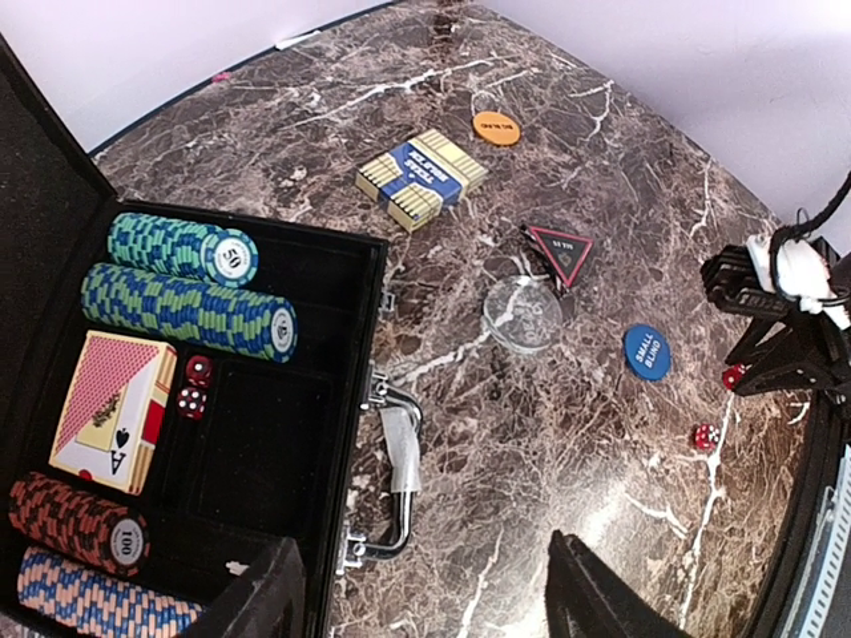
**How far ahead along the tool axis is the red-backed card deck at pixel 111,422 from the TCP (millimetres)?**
Approximately 113 millimetres.

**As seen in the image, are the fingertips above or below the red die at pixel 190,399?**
Below.

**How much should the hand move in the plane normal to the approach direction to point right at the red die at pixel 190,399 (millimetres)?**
Left by 135 millimetres and down by 55 millimetres.

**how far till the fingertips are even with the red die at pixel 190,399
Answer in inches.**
Approximately 5.6 inches.

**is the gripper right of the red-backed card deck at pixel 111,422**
Yes.

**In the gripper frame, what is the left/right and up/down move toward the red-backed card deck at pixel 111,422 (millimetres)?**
Left by 178 millimetres and down by 56 millimetres.

